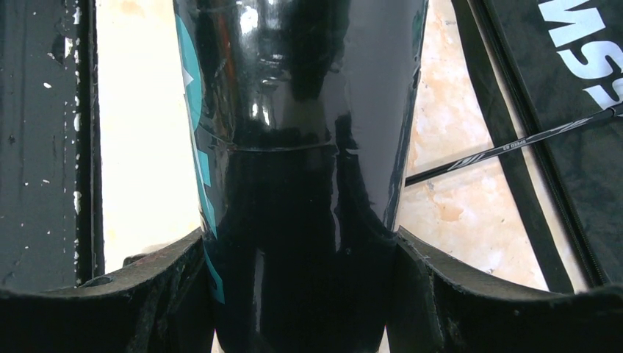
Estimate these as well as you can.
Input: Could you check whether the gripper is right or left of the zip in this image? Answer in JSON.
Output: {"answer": "left"}
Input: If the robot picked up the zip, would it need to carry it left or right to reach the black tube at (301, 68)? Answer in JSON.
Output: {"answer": "left"}
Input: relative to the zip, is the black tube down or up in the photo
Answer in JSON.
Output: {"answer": "up"}
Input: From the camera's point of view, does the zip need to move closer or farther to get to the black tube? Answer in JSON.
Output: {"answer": "closer"}
